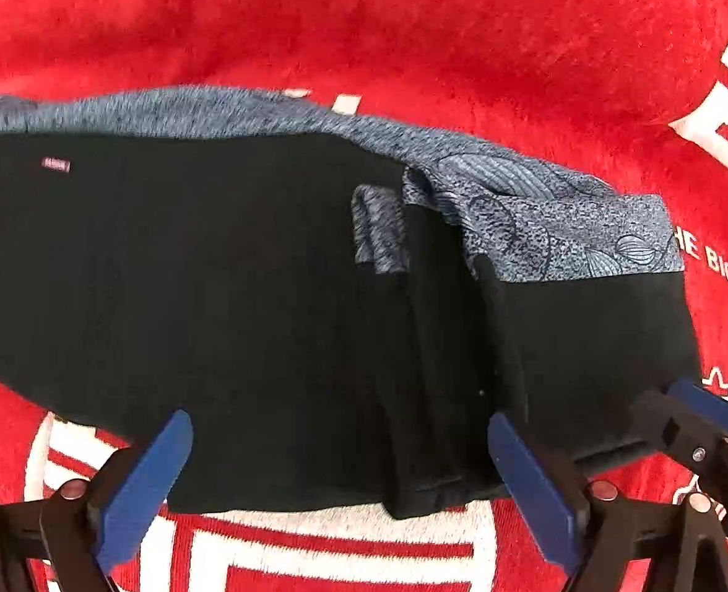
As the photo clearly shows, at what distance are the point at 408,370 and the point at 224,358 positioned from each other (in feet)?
0.26

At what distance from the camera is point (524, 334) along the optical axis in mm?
156

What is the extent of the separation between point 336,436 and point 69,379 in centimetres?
13.3

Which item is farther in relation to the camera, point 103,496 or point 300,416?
point 300,416

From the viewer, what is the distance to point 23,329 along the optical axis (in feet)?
0.46

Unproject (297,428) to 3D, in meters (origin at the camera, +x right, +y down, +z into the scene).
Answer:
(-0.027, 0.055, 0.150)

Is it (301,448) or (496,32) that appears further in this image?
(496,32)

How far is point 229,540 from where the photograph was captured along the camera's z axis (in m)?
0.14

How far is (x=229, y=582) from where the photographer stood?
0.14m

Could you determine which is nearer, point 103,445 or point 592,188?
point 103,445

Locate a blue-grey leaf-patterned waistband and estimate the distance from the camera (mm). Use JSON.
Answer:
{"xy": [574, 235], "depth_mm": 173}

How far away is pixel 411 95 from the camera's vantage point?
240 millimetres

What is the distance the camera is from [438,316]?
15.4 cm

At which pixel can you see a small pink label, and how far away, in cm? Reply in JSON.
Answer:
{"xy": [56, 165], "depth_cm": 16.7}

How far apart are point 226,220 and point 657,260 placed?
247mm

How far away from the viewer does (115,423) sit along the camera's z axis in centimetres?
14.1

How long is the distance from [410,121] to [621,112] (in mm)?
172

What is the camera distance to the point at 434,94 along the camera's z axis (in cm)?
24.3

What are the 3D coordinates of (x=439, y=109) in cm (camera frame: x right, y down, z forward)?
(5.4, -12.9, 23.9)
